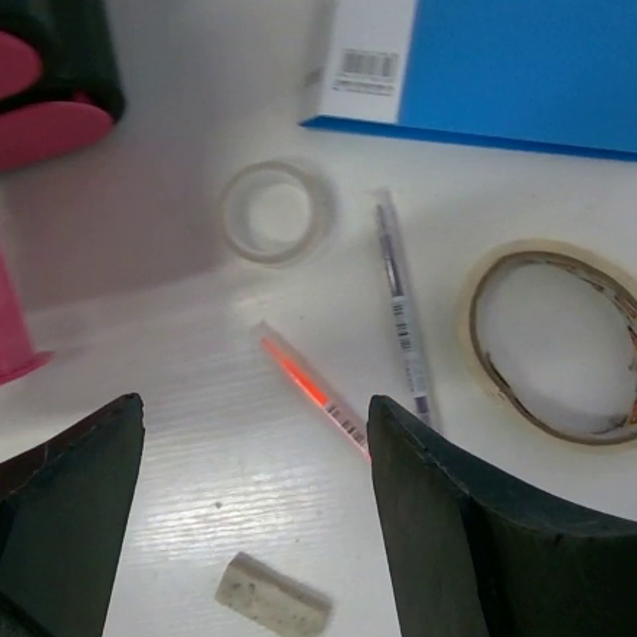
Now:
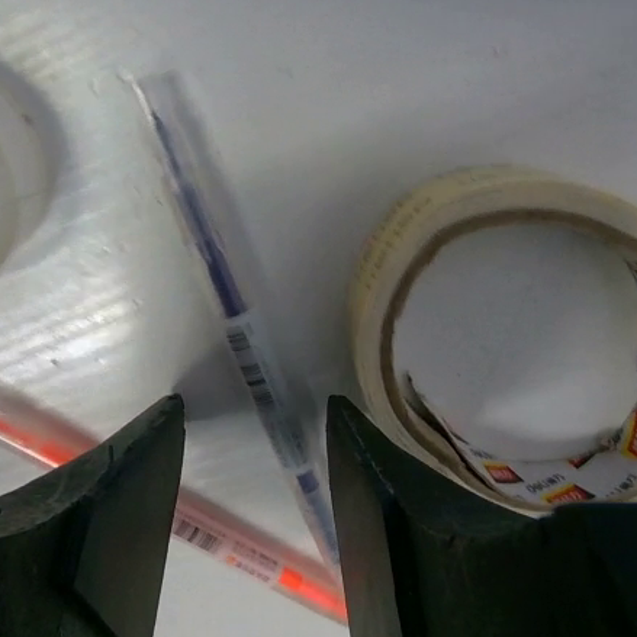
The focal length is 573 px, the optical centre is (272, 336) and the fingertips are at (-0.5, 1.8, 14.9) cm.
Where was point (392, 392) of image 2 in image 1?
[475, 342]
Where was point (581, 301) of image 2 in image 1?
[589, 323]
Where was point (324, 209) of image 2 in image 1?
[448, 253]
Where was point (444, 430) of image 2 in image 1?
[503, 378]
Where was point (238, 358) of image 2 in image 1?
[396, 318]
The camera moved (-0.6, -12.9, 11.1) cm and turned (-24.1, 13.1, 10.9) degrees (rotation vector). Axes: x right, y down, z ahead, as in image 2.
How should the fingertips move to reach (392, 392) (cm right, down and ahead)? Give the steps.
Same point in image 1: (475, 342)
Lens distortion: small
Corrected for the turn = (475, 342) rotated by (24.1, -13.1, -10.9) degrees = (321, 65)
Shift in y = 65 - 392 = -327 px
Pixels from centre = 65 - 336 = -271 px
Depth = (focal length * move down - pixels from centre * move ahead) / shift = (573 * (-12.9) - (-271) * 11.1) / (-327) = (-7391.7 - (-3008.1)) / (-327) = -4383.6 / (-327) = 13.4 cm
Right of the camera = (x - centre x) * depth / focal length = (392 - 272) * 13.4 / 573 = 2.8 cm
Down from the camera = (y - centre y) * depth / focal length = (392 - 336) * 13.4 / 573 = 1.3 cm
From the fingertips = (right, down, depth) - fingertips = (2.8, 1.3, 13.4) - (-0.5, 1.8, 14.9) = (3.3, -0.5, -1.5) cm
Is that point where the fingertips would close? maybe
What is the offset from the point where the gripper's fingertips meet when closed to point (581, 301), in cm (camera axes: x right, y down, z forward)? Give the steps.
Same point in image 1: (589, 323)
Lens distortion: small
Corrected for the turn = (589, 323) rotated by (24.1, -13.1, -10.9) degrees = (429, 27)
Shift in y = 27 - 301 = -274 px
Pixels from centre = 27 - 336 = -309 px
Depth = (focal length * move down - pixels from centre * move ahead) / shift = (573 * (-12.9) - (-309) * 11.1) / (-274) = (-7391.7 - (-3429.9)) / (-274) = -3961.8 / (-274) = 14.5 cm
Right of the camera = (x - centre x) * depth / focal length = (581 - 272) * 14.5 / 573 = 7.8 cm
Down from the camera = (y - centre y) * depth / focal length = (301 - 336) * 14.5 / 573 = -0.9 cm
From the fingertips = (right, down, depth) - fingertips = (7.8, -0.9, 14.5) - (-0.5, 1.8, 14.9) = (8.3, -2.7, -0.4) cm
Is that point where the fingertips would close? no
